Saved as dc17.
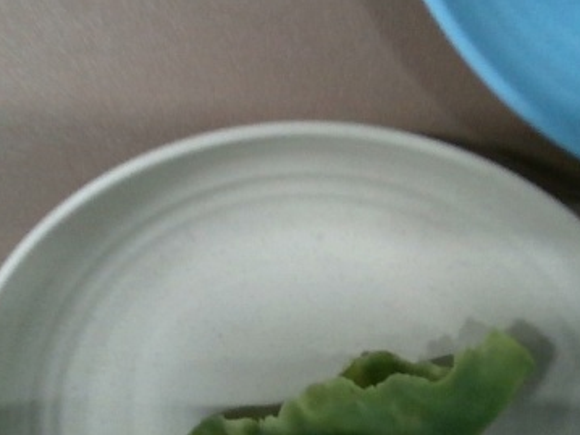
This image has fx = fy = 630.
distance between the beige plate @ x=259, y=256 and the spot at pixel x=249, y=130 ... 3.9 centimetres
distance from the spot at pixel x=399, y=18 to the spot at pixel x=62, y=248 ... 10.1 centimetres
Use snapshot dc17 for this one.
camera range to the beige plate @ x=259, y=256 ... 16.8 centimetres
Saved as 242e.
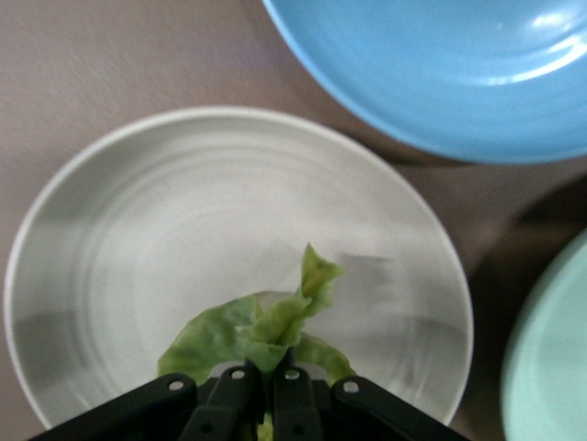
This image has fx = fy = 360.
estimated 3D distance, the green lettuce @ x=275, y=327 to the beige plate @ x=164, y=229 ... 6.7 centimetres
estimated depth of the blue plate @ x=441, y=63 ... 13.2 centimetres
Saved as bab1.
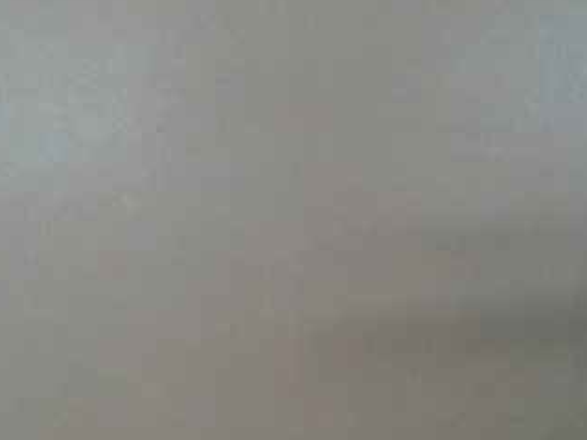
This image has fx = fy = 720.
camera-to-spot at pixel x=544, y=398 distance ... 66.3 centimetres
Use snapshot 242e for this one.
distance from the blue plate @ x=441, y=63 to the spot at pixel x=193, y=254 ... 12.9 centimetres
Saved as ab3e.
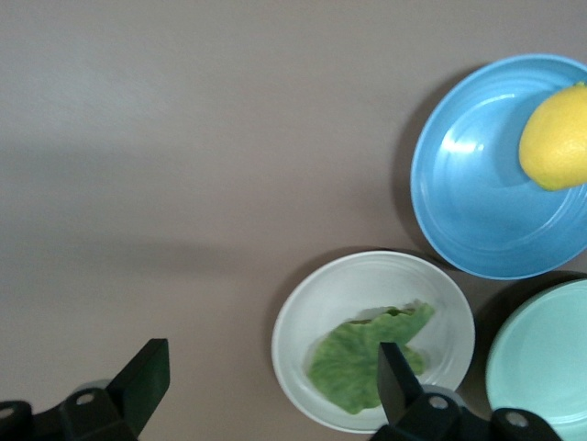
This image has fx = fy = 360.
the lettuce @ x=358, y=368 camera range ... 36.4 centimetres
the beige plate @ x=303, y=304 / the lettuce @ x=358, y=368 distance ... 9.2 centimetres
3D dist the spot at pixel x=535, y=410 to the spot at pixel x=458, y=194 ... 25.6 centimetres
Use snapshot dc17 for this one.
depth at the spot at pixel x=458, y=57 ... 15.9 centimetres
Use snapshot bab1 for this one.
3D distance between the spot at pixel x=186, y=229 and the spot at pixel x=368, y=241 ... 16.3 centimetres
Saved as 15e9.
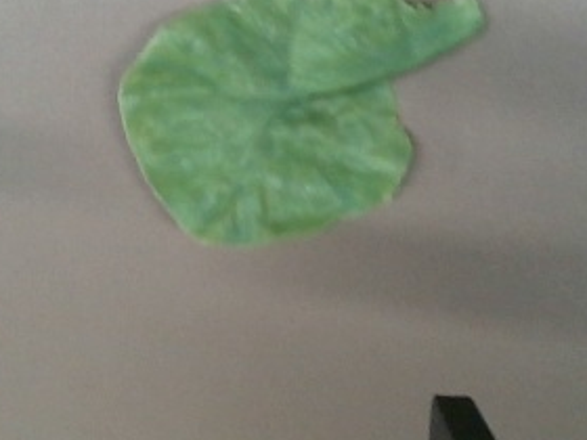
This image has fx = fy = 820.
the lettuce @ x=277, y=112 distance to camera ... 33.2 centimetres
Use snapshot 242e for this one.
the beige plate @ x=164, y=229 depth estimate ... 15.9 centimetres
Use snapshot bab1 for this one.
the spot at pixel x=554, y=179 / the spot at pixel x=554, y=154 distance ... 2.3 centimetres
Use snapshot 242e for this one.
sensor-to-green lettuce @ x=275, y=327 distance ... 13.7 centimetres
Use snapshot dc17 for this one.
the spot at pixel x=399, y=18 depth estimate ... 15.8 centimetres
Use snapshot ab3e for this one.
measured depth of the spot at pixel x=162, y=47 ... 30.4 centimetres
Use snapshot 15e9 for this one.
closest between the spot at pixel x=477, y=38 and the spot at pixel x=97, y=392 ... The spot at pixel x=477, y=38
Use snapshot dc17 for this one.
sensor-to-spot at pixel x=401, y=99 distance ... 16.2 centimetres
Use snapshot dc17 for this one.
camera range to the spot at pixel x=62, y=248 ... 15.5 centimetres
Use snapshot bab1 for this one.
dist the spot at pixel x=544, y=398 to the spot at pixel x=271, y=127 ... 35.0 centimetres
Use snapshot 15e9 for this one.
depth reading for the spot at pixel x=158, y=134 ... 33.6 centimetres
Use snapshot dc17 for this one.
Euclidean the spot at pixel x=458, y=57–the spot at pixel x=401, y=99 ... 1.7 centimetres
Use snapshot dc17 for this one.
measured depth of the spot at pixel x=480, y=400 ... 15.3 centimetres
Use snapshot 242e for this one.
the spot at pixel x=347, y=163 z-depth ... 13.3 centimetres
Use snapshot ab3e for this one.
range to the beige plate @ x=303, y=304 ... 34.6 centimetres
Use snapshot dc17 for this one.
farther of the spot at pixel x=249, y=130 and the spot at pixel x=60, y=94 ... The spot at pixel x=60, y=94
